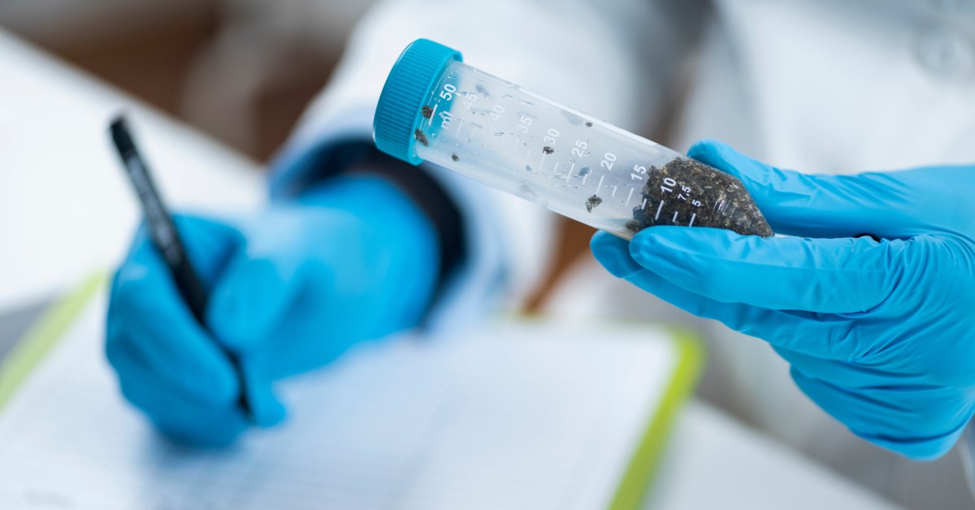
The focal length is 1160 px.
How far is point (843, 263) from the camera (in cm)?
31.7
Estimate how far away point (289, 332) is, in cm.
45.5
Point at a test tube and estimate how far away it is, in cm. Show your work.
Location: (549, 150)
Edge pixels: (382, 92), (771, 229)
Size in pixels = √((771 − 382)² + (229 − 92)²) = 412 px
Physical size ≈ 11.8 cm
Distance = focal length × physical size ÷ size in pixels = 1160 × 11.8 ÷ 412 = 33.2 cm
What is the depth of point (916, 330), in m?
0.33
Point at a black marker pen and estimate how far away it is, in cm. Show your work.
Location: (167, 238)
Edge pixels: (112, 121), (249, 417)
Size in pixels = √((249 − 112)² + (417 − 121)²) = 326 px
Physical size ≈ 11.5 cm
Distance = focal length × physical size ÷ size in pixels = 1160 × 11.5 ÷ 326 = 40.9 cm
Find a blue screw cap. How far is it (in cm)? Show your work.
Location: (409, 97)
Edge pixels: (386, 153), (431, 41)
Size in pixels = √((431 − 386)² + (153 − 41)²) = 121 px
Physical size ≈ 3.4 cm
Distance = focal length × physical size ÷ size in pixels = 1160 × 3.4 ÷ 121 = 32.6 cm
